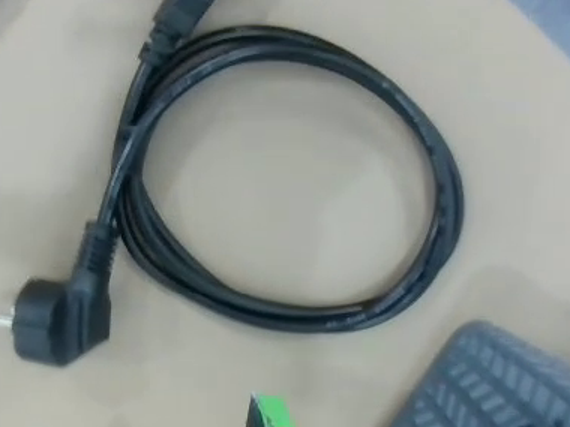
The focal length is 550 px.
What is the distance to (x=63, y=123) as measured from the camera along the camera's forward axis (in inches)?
10.49

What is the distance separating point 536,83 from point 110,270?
219 mm

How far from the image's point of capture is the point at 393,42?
22.7cm

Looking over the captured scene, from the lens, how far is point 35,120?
0.269 metres

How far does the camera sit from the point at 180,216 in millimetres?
262

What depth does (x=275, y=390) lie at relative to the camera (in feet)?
0.883

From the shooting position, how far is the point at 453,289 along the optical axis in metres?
0.241

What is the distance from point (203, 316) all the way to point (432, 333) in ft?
0.372

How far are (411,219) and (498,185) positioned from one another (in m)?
0.042

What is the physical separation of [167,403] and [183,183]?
0.405ft

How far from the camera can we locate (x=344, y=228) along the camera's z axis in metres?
0.247

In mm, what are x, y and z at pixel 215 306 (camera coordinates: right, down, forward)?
(-34, 45, 263)

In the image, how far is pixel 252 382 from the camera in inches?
10.66

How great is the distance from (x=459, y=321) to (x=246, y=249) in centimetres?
10.6

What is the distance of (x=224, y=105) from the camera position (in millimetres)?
248

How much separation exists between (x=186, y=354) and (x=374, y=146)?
0.143 meters

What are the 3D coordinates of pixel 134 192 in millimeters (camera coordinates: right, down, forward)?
(-72, -11, 255)

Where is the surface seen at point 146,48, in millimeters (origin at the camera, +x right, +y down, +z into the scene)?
(-61, -75, 233)
